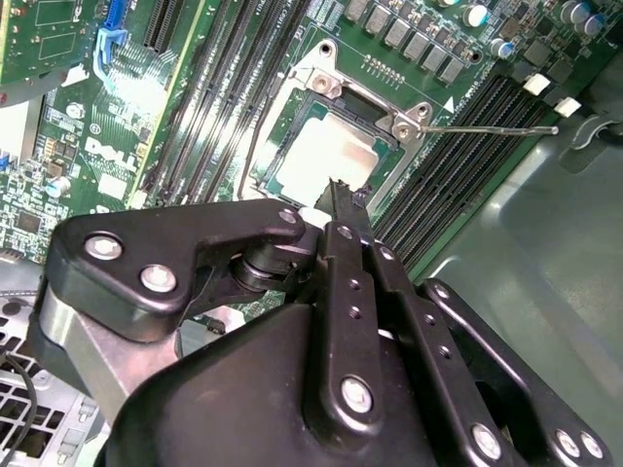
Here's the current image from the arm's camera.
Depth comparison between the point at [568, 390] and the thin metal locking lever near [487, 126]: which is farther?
The thin metal locking lever near [487, 126], it's more distant.

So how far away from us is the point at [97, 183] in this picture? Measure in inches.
Depth: 8.1 in.

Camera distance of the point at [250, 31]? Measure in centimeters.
16.8 cm or so.

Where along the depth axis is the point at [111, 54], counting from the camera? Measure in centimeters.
That's 17.3 cm.

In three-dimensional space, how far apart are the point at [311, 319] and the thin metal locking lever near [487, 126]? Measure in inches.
About 6.1 in, straight-line.

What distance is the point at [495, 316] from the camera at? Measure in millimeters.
It's roughly 182 mm from the lens.

